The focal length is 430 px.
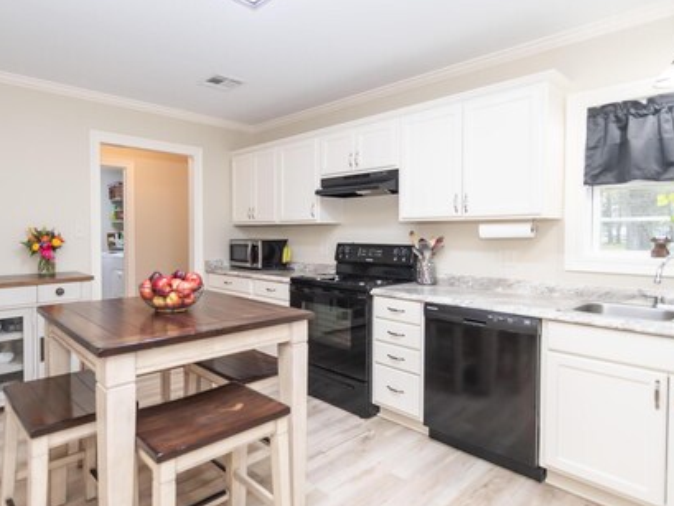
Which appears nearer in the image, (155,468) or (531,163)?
(155,468)

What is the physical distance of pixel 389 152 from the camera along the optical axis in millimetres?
3304

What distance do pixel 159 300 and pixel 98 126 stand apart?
2.60 metres

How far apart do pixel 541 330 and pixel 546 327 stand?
0.03 meters

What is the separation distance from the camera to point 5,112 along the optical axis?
2.96m

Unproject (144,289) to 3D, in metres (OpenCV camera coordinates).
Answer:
(-0.85, 0.16, 1.77)

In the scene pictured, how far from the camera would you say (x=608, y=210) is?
286 centimetres

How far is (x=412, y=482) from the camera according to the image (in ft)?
7.70

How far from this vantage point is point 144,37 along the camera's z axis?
2.49 metres

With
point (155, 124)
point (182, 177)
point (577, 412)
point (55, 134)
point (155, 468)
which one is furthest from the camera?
point (182, 177)

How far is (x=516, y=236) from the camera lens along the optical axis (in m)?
2.89

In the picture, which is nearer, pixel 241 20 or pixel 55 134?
pixel 241 20

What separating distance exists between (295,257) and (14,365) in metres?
2.62

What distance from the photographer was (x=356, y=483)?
2.28 metres

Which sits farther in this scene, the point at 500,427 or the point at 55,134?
the point at 55,134

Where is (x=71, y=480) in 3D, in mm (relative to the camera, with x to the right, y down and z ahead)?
(-1380, 1177, 2066)

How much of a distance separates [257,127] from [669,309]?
3.89 metres

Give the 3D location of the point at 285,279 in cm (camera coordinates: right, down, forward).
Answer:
(-45, 22, 356)

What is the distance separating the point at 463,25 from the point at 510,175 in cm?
93

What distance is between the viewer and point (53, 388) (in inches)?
64.9

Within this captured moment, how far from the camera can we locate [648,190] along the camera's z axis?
276cm

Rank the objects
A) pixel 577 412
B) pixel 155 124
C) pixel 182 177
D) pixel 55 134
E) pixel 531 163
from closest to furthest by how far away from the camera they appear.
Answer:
pixel 577 412, pixel 531 163, pixel 55 134, pixel 155 124, pixel 182 177

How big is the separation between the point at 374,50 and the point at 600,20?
127 centimetres
